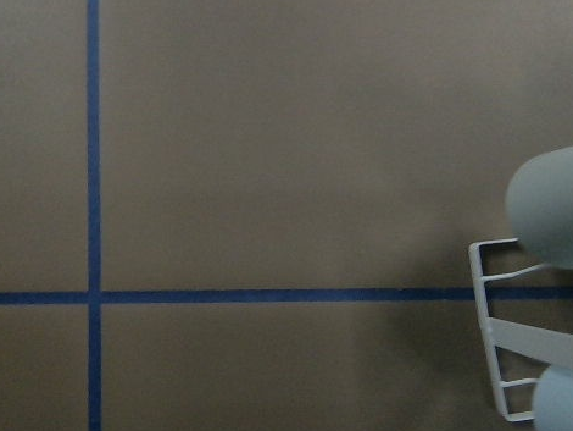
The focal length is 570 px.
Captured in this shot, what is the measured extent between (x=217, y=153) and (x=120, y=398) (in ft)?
0.66

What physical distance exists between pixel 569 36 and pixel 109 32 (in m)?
0.36

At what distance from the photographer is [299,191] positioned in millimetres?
441

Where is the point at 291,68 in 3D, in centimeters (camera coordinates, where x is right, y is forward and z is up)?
(0.4, 44.9, 11.6)

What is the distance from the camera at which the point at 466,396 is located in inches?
16.99

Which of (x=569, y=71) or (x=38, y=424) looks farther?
(x=569, y=71)

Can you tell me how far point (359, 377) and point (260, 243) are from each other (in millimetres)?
126

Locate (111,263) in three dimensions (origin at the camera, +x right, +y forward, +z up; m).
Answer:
(-0.135, 0.433, -0.037)

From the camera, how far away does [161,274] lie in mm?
433

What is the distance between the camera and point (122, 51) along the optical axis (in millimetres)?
446

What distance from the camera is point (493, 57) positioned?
45.4 centimetres

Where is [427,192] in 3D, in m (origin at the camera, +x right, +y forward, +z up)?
(0.108, 0.443, 0.018)

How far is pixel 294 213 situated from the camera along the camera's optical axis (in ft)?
1.44

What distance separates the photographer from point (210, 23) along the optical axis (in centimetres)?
45.0

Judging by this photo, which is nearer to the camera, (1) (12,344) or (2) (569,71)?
(1) (12,344)

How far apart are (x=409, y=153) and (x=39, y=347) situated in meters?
0.32

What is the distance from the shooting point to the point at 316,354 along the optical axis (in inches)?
16.99

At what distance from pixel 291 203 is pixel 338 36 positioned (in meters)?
0.14

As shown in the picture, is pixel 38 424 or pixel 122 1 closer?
pixel 38 424

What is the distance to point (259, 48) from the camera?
0.45 m

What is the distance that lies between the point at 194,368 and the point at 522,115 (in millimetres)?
320
